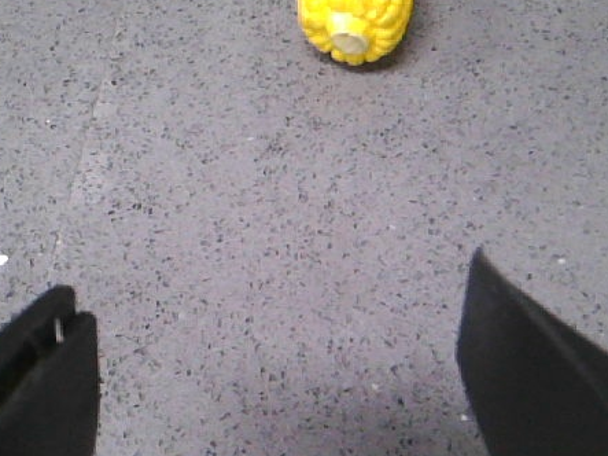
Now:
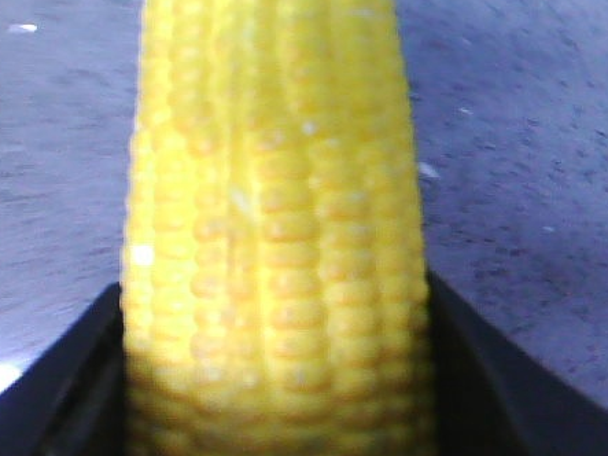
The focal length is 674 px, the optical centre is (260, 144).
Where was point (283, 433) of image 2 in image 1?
out of view
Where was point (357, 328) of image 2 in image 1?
moved
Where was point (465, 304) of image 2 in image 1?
on the gripper
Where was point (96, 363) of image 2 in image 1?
on the gripper
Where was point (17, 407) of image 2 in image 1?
on the gripper
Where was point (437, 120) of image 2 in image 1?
out of view
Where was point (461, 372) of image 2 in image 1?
on the gripper
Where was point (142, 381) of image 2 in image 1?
on the gripper
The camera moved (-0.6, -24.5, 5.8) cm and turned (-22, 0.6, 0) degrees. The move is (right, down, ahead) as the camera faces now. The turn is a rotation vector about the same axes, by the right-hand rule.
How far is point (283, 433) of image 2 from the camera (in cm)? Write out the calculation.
Match in image 1: out of view, so can't triangulate
Depth by eye: about 8.1 cm
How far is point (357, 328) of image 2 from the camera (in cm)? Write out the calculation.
Match in image 1: it moved, so can't triangulate
Depth by eye: about 8.5 cm
